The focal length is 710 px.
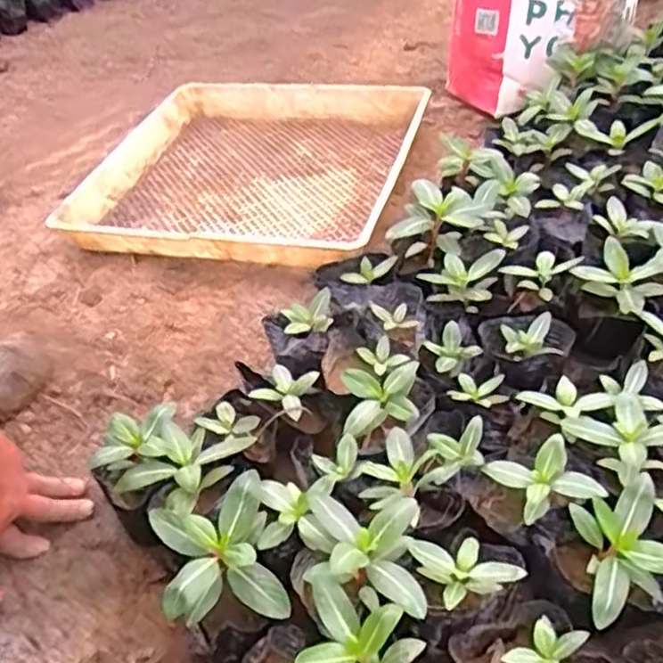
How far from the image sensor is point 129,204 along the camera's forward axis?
103.9 centimetres

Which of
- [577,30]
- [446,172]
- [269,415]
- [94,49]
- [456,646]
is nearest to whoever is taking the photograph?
[456,646]

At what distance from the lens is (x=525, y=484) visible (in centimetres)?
51.2

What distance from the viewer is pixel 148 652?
539 mm

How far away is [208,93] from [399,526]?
3.268ft

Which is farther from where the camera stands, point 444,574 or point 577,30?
point 577,30

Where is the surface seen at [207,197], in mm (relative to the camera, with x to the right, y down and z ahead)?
(-182, -196, 1041)

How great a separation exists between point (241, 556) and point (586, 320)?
39.8cm

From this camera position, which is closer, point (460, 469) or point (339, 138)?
point (460, 469)

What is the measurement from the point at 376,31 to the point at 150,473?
124.3cm

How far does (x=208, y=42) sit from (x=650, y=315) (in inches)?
49.24

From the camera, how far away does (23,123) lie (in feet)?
4.335

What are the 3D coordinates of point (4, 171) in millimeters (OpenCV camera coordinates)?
(-541, -264, 1173)

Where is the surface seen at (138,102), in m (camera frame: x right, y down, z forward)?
(-0.371, -0.439, 1.365)

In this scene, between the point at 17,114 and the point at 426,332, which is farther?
the point at 17,114

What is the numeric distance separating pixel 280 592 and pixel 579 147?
681 mm

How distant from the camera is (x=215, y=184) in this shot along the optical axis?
1.065 meters

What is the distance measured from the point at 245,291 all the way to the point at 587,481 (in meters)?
0.485

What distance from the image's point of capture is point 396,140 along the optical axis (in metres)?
1.092

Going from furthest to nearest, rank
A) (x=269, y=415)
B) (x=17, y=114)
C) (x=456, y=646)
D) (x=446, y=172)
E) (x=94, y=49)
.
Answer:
(x=94, y=49)
(x=17, y=114)
(x=446, y=172)
(x=269, y=415)
(x=456, y=646)

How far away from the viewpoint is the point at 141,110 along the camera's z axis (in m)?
1.350

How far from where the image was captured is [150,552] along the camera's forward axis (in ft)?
1.981

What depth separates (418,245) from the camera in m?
0.763
